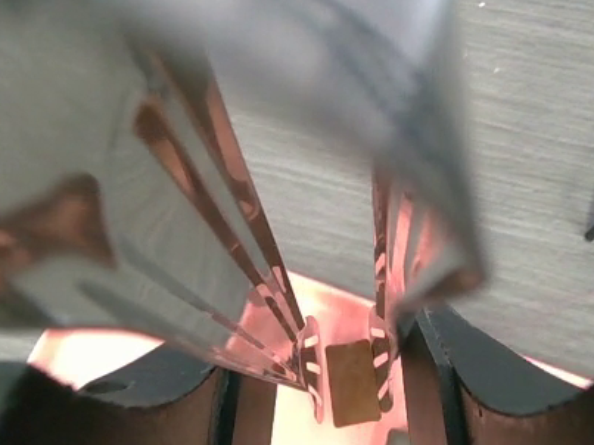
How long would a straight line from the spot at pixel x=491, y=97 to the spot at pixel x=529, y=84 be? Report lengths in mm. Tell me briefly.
Looks like 24 millimetres.

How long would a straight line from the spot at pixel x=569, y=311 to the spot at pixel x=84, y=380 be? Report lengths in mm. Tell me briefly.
Looks like 235 millimetres.

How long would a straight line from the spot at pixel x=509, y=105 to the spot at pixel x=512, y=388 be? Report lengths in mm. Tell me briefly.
Looks like 272 millimetres.

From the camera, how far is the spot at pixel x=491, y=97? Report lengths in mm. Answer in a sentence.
The depth is 318 millimetres.

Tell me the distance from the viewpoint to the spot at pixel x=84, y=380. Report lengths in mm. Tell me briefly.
Roughly 282 millimetres from the viewpoint.

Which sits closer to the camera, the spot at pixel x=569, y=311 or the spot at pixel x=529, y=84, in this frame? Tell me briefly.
the spot at pixel x=569, y=311

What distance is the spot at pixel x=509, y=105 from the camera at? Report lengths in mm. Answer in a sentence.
The camera is 315 millimetres from the spot at pixel x=509, y=105.

